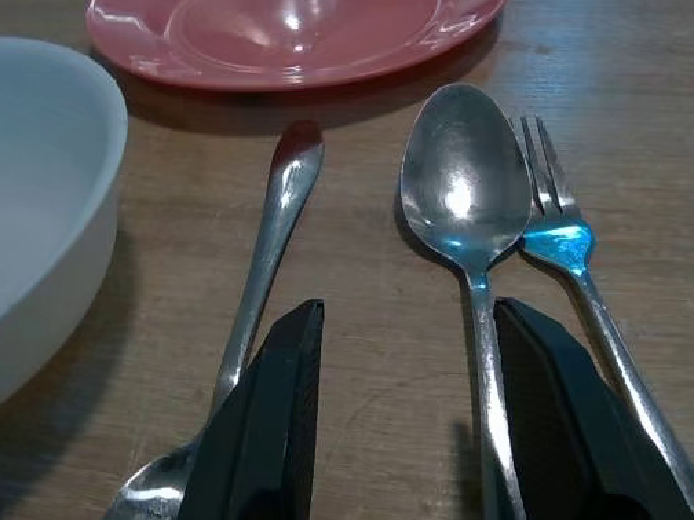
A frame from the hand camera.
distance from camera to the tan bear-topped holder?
Not in frame.
